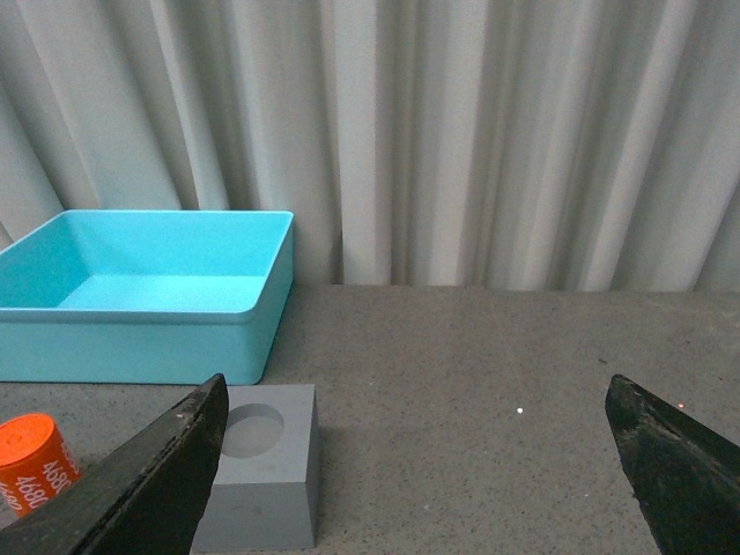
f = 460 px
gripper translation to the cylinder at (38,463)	0.231 m left, 0.187 m down, 0.127 m forward.
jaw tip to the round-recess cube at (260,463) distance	0.240 m.
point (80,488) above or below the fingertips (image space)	Below.
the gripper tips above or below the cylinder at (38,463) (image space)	Above.
